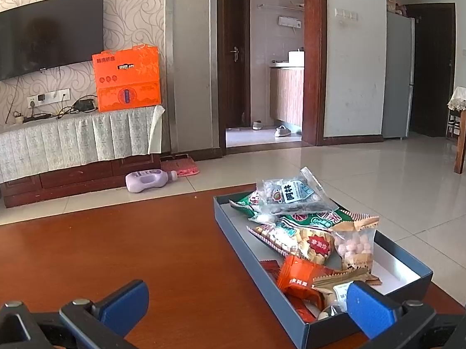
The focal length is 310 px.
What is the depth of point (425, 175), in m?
2.183
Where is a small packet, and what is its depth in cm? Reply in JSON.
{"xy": [293, 195], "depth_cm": 38.0}
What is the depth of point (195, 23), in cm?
199.4
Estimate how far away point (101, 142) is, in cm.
175.5
